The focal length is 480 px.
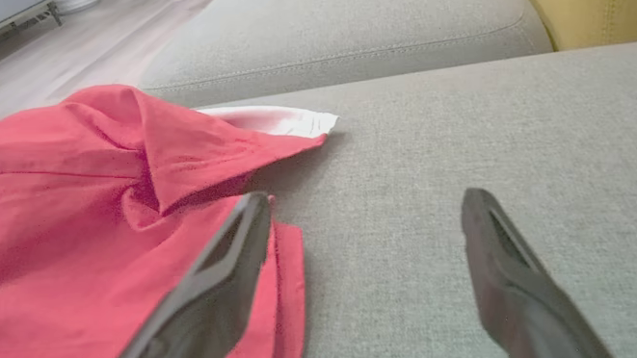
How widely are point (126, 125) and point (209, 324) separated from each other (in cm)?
19.9

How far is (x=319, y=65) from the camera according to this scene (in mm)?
571

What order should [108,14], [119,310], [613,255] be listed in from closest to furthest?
[613,255]
[119,310]
[108,14]

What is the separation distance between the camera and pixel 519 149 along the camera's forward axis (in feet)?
0.81

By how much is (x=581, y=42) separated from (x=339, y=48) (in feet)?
0.91

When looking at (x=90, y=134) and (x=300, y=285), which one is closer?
(x=300, y=285)

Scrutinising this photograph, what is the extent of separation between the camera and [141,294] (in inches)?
8.51

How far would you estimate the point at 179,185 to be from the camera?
224 mm

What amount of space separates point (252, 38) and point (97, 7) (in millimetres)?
3060

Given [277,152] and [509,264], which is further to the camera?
[277,152]

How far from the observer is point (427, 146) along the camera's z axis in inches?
10.64

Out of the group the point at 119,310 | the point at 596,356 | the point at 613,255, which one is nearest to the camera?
the point at 596,356

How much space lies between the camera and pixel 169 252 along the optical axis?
219mm

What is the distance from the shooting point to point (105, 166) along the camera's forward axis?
9.52 inches

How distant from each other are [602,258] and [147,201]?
0.21m

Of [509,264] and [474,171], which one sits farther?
[474,171]

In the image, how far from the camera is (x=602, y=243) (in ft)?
0.61

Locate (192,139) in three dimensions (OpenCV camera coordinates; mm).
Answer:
(-63, -20, 243)

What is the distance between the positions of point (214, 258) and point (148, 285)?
0.460ft

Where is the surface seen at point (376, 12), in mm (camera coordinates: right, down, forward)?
(74, -211, 593)

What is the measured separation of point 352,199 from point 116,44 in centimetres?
231.0

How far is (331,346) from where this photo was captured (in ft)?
0.60

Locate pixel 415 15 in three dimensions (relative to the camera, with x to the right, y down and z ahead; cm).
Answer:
(11.9, -20.0, 56.7)
